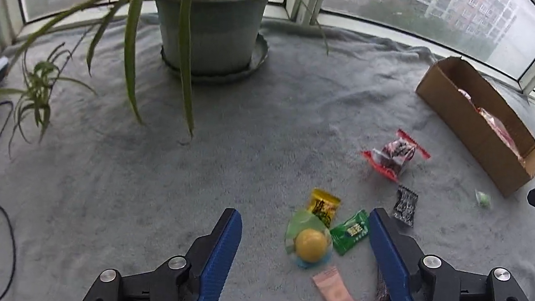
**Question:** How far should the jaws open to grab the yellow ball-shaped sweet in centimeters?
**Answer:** 2.8 cm

